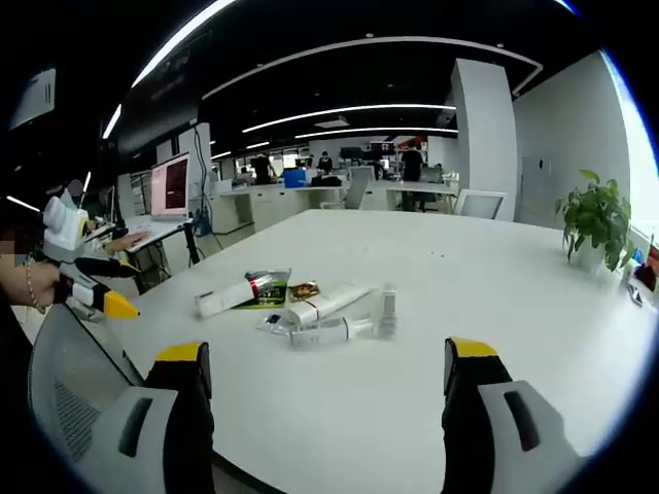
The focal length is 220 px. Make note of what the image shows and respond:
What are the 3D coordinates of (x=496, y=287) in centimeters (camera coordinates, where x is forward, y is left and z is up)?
(37.3, -38.1, -8.9)

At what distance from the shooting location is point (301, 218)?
1089mm

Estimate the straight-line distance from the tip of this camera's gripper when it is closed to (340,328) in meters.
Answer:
0.18

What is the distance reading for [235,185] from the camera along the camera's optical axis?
4.08m

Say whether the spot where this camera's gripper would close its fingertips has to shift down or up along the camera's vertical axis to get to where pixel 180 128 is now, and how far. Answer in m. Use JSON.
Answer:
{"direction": "up", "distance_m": 0.422}

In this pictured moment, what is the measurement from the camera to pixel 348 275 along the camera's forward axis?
1.656ft

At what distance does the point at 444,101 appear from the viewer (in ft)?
11.45

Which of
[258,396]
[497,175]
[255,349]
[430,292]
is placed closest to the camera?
[258,396]

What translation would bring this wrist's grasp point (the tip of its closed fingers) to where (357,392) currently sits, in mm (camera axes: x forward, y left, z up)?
(90, -26, -118)

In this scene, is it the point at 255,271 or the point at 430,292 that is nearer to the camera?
the point at 430,292

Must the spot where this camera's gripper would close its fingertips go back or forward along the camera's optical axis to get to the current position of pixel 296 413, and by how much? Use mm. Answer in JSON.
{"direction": "forward", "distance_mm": 66}

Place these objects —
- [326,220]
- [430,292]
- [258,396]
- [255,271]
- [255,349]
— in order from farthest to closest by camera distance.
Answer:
1. [326,220]
2. [255,271]
3. [430,292]
4. [255,349]
5. [258,396]

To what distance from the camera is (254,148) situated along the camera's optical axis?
5242 mm

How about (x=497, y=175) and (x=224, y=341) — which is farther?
(x=497, y=175)

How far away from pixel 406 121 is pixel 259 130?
3.90m

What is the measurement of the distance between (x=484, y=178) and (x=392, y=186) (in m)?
1.25

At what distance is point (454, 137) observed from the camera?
473.0 cm

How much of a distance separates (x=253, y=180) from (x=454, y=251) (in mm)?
4829

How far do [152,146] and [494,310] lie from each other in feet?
3.57

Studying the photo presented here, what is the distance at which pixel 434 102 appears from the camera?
3.65 meters

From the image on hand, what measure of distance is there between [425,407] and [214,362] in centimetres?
29.2

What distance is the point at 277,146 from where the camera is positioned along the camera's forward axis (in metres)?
5.29

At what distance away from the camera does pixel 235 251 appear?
0.70 meters

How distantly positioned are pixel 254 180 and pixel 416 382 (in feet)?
16.43

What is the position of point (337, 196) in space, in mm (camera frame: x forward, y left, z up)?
(2750, -137, 666)

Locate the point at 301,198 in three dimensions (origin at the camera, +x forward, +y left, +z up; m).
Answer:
(2.810, 0.334, 0.655)
